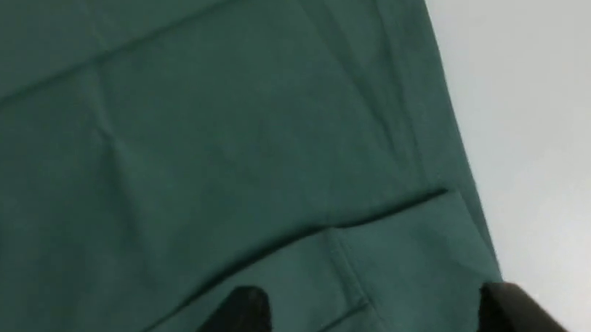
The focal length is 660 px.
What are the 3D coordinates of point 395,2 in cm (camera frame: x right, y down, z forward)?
(4.4, -7.3, 28.9)

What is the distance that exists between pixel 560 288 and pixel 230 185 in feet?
0.493

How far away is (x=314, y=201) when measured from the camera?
28.6 cm

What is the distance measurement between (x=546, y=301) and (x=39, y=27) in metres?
0.247

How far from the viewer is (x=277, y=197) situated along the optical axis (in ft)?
0.938

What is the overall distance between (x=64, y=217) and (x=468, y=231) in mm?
172

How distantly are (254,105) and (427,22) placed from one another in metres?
0.085

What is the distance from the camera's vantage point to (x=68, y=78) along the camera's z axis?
0.289m

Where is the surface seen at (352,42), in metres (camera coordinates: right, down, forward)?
(0.025, -0.054, 0.289)

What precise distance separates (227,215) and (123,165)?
0.160 ft

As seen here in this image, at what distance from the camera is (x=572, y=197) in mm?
283

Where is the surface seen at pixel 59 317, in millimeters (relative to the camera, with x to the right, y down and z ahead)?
(-97, 63, 285)

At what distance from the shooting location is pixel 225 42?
11.38 inches

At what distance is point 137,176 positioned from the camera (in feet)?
0.942

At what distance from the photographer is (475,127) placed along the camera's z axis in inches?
11.26

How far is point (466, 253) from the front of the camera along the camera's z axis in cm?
28.3

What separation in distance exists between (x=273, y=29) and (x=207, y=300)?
120mm

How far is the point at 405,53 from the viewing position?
0.944ft
